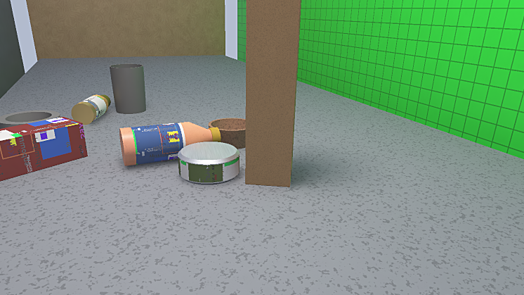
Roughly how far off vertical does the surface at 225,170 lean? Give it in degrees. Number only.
0
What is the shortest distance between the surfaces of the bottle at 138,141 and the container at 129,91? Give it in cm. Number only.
28.0
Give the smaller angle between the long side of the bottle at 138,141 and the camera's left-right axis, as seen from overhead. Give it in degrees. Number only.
25
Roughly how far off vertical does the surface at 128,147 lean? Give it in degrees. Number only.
15
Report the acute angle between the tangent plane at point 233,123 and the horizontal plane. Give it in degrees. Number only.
79
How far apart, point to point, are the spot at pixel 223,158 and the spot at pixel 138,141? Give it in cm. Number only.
13.1
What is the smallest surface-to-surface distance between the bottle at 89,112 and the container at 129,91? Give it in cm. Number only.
0.9
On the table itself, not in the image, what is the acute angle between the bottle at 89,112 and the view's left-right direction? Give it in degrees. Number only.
88
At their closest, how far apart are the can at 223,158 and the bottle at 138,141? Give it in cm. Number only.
0.9
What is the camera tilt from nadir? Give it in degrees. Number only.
71
